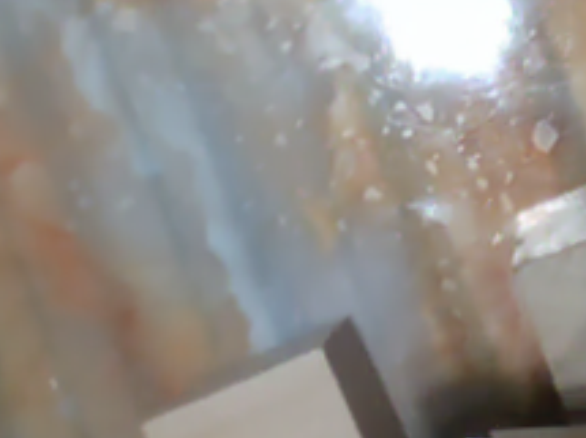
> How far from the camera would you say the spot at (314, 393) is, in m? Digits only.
0.300
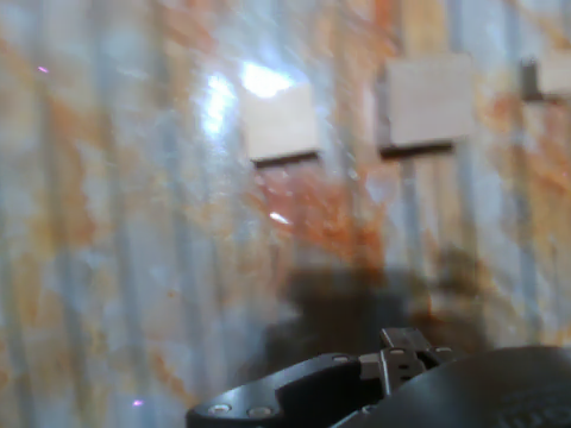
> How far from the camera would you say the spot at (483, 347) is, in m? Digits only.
0.433
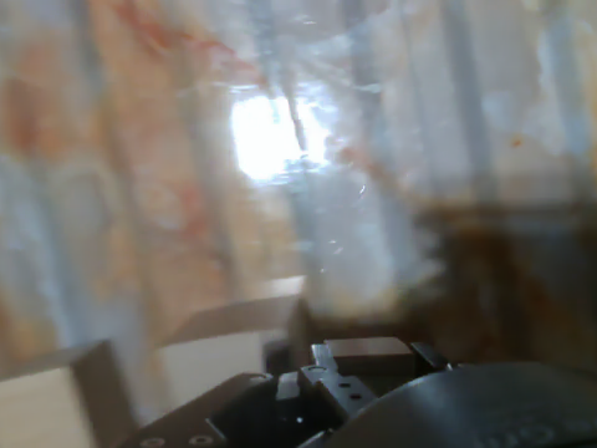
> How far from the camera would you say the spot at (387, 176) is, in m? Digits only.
0.281
